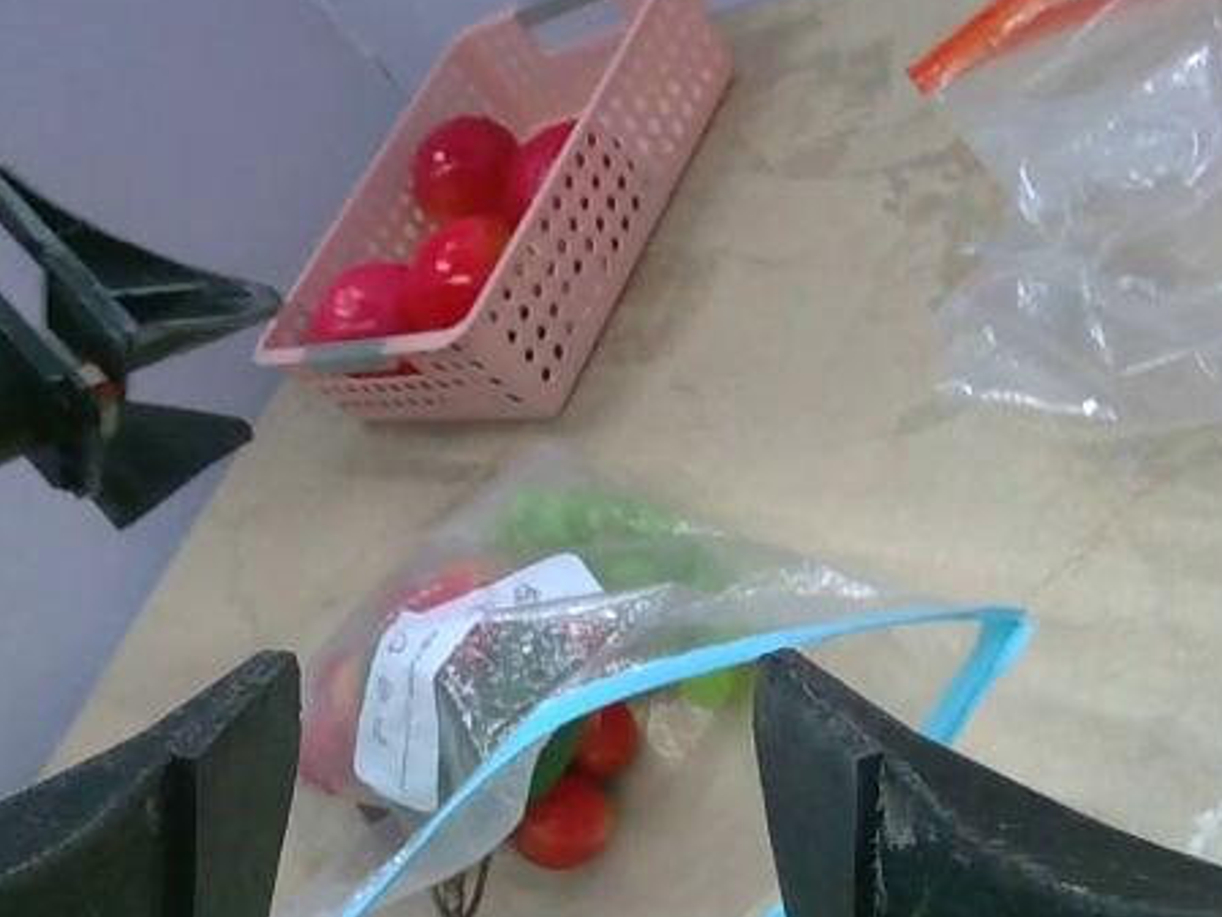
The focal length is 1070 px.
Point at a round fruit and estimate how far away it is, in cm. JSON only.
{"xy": [567, 825], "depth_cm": 38.0}
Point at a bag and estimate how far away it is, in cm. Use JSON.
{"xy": [567, 599], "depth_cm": 35.1}
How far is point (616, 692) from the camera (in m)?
0.256
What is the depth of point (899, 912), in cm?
9.4
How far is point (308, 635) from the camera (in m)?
0.605
